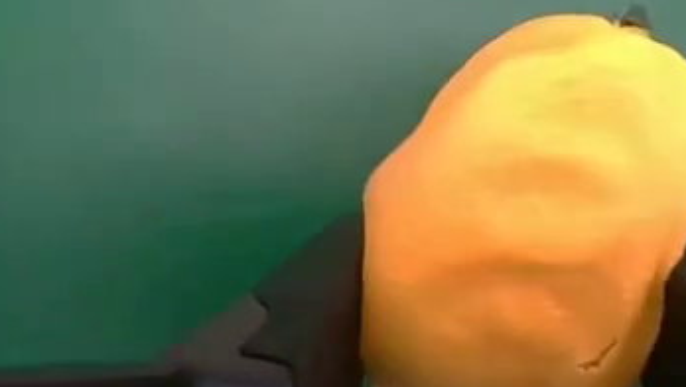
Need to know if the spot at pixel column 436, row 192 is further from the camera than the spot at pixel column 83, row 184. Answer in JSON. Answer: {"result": false}
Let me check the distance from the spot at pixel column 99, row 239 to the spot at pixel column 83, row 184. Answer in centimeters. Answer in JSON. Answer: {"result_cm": 1.1}
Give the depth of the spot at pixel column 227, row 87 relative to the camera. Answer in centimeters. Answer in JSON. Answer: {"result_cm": 12.7}
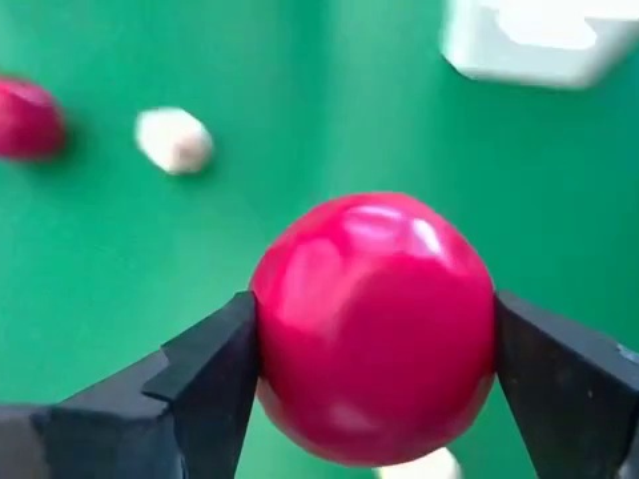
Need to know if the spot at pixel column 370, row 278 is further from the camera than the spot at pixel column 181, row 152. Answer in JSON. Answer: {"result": false}
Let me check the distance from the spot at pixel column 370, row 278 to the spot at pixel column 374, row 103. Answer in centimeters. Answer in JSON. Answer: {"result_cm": 30.5}
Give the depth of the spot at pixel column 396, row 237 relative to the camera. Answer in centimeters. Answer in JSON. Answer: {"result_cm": 8.9}
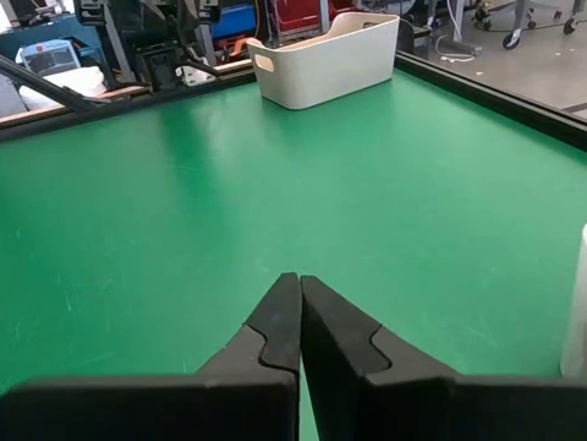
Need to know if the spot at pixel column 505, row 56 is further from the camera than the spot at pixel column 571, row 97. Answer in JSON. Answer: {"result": true}
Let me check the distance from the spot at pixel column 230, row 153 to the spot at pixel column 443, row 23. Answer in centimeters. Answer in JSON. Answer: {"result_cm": 372.6}
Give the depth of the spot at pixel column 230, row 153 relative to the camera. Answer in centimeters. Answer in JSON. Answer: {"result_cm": 46.5}
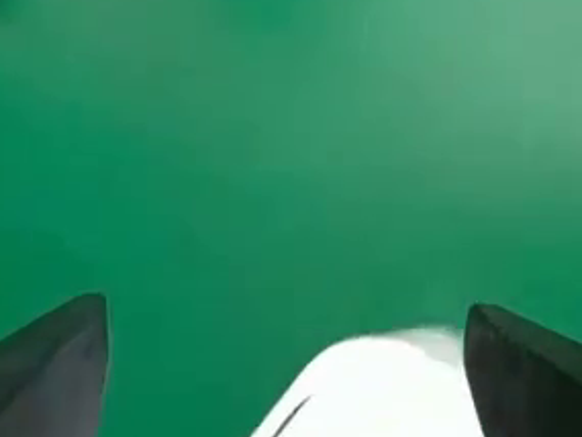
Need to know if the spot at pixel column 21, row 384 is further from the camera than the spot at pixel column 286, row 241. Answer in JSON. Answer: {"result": false}
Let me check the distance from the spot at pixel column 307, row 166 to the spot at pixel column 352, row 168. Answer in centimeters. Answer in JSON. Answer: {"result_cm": 2.0}
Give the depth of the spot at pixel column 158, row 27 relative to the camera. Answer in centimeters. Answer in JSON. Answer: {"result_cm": 31.7}
